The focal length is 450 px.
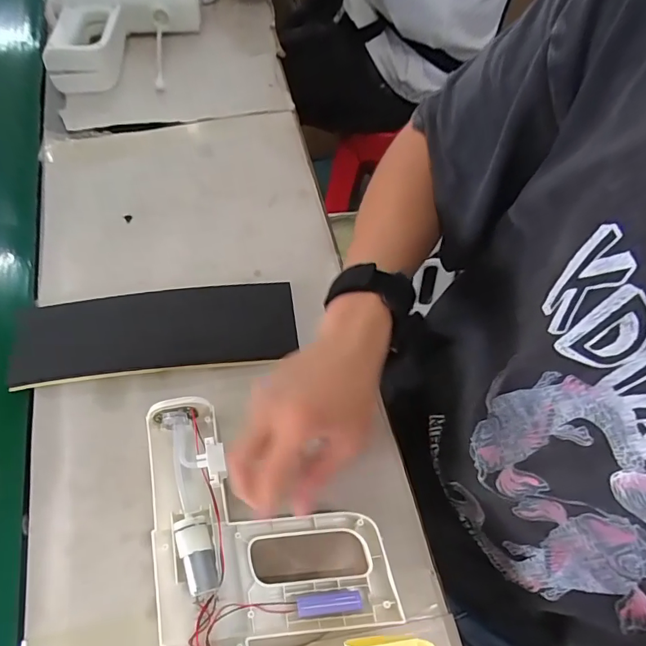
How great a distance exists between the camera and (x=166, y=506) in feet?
1.141

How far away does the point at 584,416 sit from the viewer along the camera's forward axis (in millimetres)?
290

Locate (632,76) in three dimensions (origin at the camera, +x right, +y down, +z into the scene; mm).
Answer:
(137, -107, 247)

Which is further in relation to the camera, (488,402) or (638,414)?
(488,402)

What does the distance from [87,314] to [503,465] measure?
0.417m

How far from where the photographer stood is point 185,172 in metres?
0.612

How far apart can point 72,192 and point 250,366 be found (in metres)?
0.335

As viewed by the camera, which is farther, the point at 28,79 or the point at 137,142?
the point at 28,79

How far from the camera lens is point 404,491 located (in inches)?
14.59

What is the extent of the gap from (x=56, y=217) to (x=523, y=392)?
527 mm

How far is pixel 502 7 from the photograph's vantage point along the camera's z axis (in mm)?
915

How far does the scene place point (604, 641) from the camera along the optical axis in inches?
13.10

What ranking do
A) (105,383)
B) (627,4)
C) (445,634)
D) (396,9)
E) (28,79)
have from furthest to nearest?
(28,79) → (396,9) → (105,383) → (445,634) → (627,4)

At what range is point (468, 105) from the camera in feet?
1.226

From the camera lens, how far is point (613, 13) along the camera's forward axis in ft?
0.823

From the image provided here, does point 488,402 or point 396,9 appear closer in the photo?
point 488,402

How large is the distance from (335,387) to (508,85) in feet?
0.748

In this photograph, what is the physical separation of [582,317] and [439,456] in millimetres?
223

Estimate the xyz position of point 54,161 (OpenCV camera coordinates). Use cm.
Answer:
(-34.7, -20.1, 56.7)

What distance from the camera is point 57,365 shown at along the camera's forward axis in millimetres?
409

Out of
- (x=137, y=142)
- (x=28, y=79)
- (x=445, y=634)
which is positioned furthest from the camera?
(x=28, y=79)

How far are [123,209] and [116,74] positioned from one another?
241 millimetres

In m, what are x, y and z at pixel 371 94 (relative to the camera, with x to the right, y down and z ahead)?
(0.081, -0.431, 0.978)
